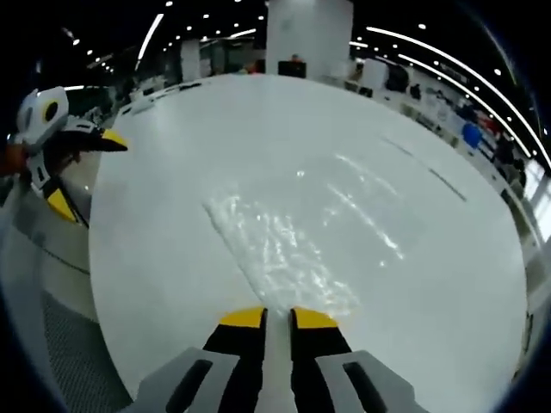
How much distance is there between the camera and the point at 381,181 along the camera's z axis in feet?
0.855

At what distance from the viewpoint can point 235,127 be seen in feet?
1.240

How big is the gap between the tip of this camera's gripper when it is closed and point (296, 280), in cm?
2.2

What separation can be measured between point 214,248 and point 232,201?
65 millimetres

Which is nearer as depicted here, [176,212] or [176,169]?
[176,212]

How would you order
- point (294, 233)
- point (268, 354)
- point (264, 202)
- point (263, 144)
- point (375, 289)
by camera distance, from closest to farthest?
1. point (268, 354)
2. point (375, 289)
3. point (294, 233)
4. point (264, 202)
5. point (263, 144)

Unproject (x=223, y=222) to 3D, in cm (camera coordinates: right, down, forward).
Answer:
(-5.5, 0.3, 18.6)

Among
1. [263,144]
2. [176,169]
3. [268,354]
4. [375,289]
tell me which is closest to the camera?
[268,354]

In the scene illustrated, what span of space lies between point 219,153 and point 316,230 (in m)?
0.214

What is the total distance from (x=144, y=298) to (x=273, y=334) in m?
0.118

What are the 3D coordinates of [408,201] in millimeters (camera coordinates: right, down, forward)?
(210, -28, 231)

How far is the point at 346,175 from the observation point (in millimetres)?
261

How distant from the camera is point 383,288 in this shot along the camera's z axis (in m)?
0.141

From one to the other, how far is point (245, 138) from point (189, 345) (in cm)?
34.2

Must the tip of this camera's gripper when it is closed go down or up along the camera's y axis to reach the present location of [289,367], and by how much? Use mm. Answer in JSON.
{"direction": "down", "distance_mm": 51}

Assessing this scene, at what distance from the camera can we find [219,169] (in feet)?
0.835

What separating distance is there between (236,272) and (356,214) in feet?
0.496

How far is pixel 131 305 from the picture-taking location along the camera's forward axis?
0.374ft

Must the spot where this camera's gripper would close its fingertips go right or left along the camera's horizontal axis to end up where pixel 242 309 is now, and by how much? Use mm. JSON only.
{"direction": "left", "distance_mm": 37}

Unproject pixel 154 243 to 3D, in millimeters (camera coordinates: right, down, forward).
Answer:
(-129, 25, 163)

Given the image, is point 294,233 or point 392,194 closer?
point 294,233

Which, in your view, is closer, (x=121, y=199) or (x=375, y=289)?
(x=375, y=289)

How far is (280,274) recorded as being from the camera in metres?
0.151

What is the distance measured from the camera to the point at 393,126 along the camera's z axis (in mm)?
570

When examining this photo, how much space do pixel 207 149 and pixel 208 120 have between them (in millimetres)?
206

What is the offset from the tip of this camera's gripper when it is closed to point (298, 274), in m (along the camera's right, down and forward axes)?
(0.008, -0.008, 0.024)

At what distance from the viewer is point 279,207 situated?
8.05 inches
